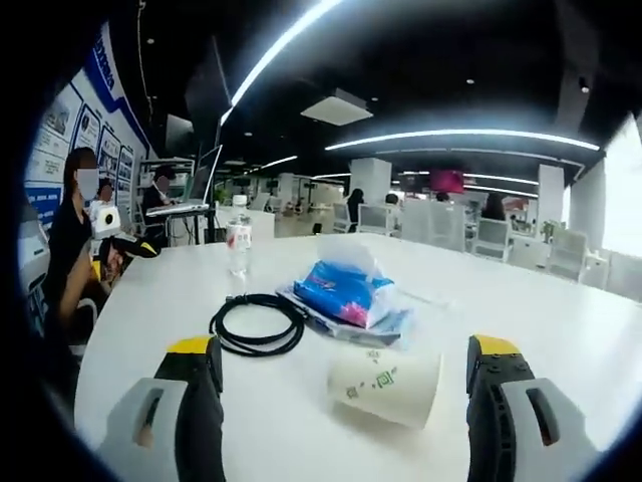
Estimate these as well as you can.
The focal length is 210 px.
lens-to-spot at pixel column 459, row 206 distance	1.3 m
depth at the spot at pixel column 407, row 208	1.5 m
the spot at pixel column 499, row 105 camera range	2.1 m
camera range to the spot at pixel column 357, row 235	1.1 m
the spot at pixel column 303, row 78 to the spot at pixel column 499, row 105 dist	3.0 m
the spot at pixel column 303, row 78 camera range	2.4 m
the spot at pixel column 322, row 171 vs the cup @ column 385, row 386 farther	The spot at pixel column 322, row 171
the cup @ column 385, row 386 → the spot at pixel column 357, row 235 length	1.0 m
